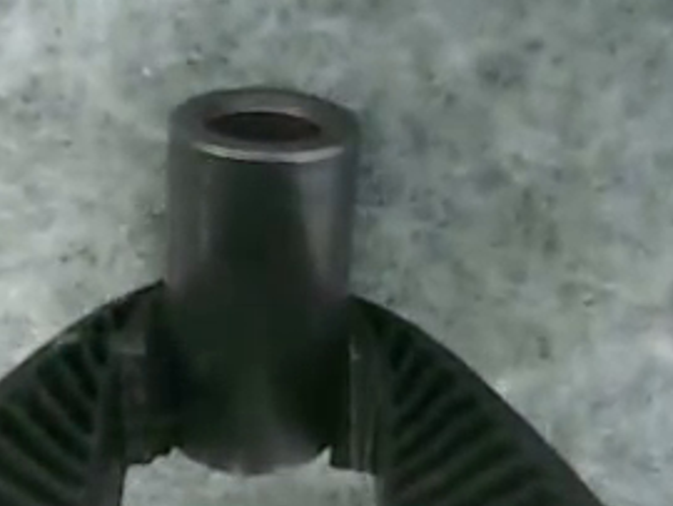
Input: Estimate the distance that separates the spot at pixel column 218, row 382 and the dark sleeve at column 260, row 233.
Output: Between the spot at pixel column 218, row 382 and the dark sleeve at column 260, row 233, the distance is 1.7 cm.
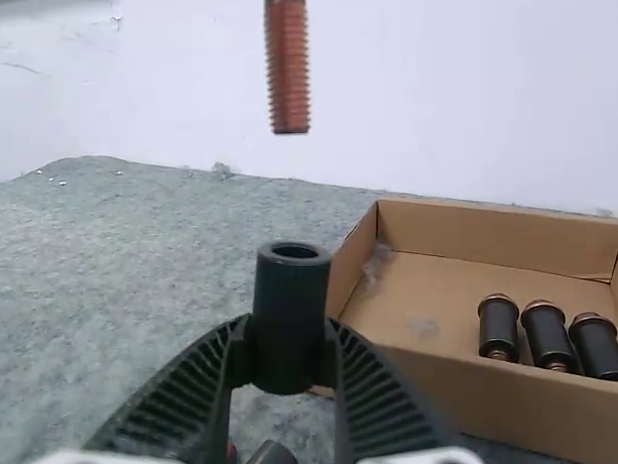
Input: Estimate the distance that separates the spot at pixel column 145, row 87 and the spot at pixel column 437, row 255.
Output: Between the spot at pixel column 145, row 87 and the spot at pixel column 437, row 255, the distance is 40.7 cm.
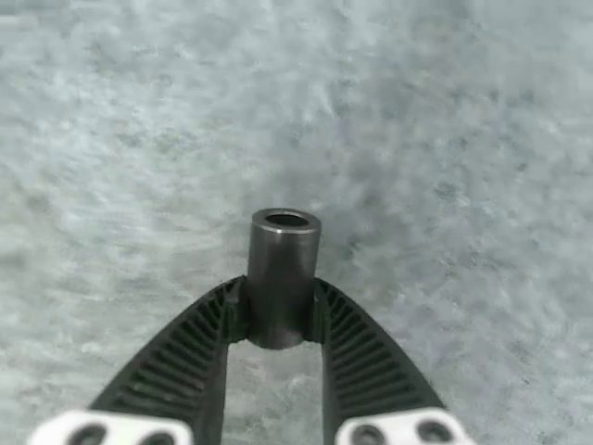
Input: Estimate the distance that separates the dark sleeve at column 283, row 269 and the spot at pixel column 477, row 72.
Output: Between the dark sleeve at column 283, row 269 and the spot at pixel column 477, row 72, the distance is 9.0 cm.
